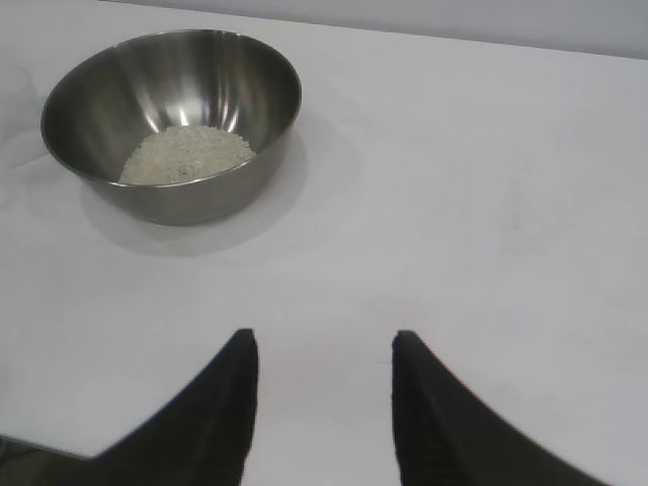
In reality, the container is 18.0 cm wide.
